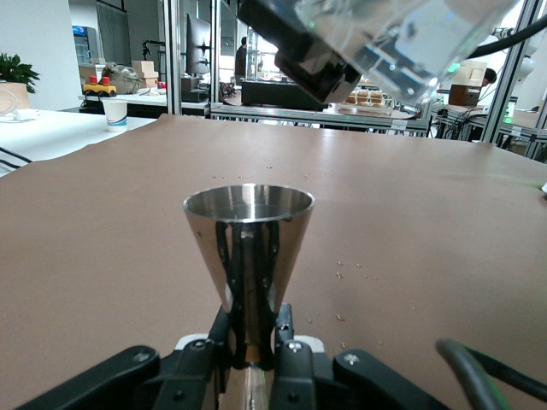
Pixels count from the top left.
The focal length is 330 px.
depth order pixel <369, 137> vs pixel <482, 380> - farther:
Pixel <369, 137>
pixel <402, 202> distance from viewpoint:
54.9cm
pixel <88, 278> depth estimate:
29.9cm
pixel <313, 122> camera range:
177.3cm
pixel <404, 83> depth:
19.8cm
